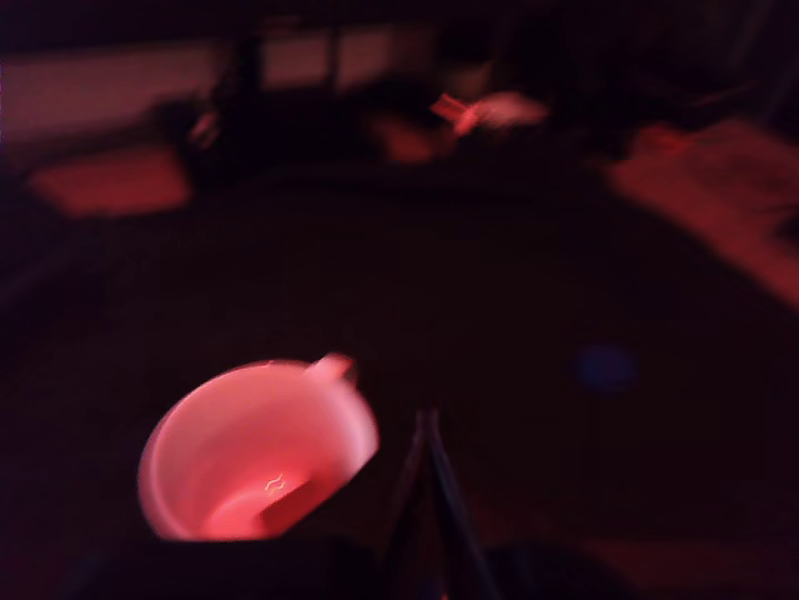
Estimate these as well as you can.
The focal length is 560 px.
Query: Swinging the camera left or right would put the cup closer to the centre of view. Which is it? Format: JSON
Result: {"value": "left"}
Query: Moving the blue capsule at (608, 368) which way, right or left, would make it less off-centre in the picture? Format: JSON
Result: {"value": "left"}
